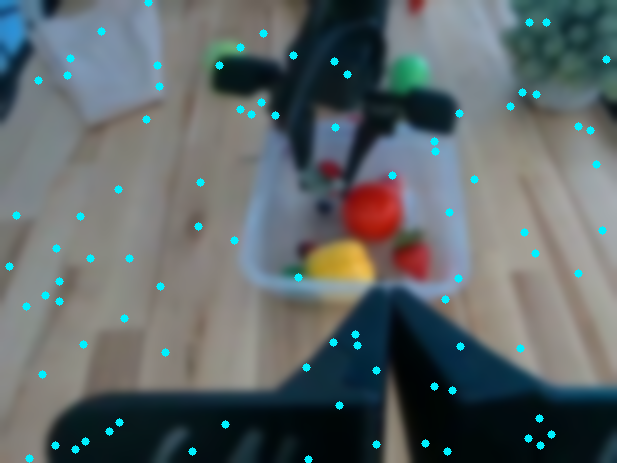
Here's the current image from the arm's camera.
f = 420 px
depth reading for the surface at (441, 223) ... 36.2 cm
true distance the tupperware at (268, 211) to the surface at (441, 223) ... 15.3 cm
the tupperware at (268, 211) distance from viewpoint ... 37.4 cm
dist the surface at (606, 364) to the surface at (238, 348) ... 29.3 cm
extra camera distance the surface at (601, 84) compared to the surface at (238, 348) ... 6.0 cm
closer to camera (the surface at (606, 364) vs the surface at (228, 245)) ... the surface at (606, 364)
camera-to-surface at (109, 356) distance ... 34.6 cm
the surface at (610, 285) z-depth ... 34.3 cm
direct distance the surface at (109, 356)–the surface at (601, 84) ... 52.7 cm
